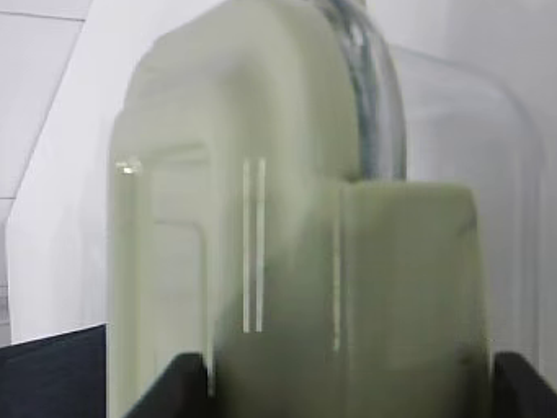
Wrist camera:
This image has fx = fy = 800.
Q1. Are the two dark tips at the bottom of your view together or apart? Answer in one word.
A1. Apart

Q2. depth of the spot at pixel (43, 105) relative to the spot at pixel (482, 404), how much more
A rough figure will do. Write numbers in words.
A2. Fifty-eight centimetres

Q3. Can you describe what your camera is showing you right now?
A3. A pale green, rounded plastic item that looks like a container lid with a side flap fills most of my view, with clear material along its edge. It is in front of a white surface, and there is a dark patch at the lower left. Two dark gripper tips are visible along the bottom.

Q4. Can you tell how far the spot at pixel (381, 360) is from the camera? A rough figure will do. Write numbers in words.
A4. Ten centimetres

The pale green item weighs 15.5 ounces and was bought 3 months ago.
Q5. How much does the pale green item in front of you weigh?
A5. 15.5 ounces

